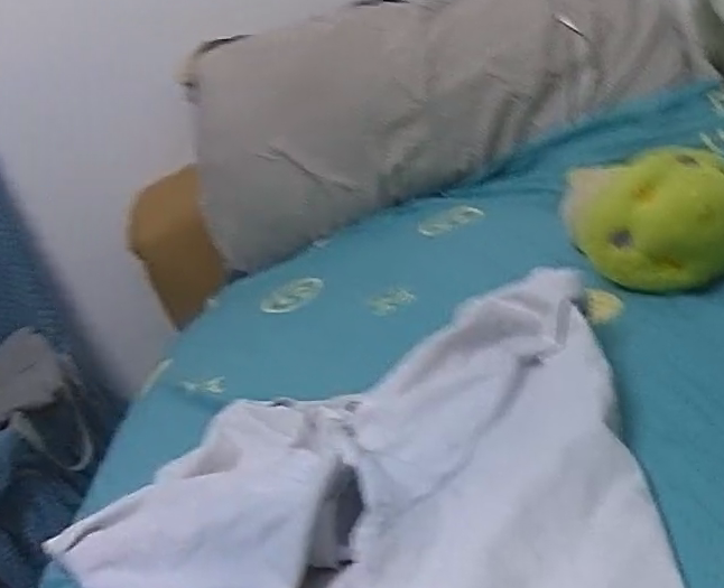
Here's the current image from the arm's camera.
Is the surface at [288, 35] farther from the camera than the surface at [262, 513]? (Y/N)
Y

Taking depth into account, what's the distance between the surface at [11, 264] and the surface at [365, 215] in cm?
62.8

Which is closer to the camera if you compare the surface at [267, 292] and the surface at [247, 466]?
surface at [247, 466]

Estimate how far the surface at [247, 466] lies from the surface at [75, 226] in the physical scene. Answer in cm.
89.7

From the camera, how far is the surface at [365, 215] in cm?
108.2

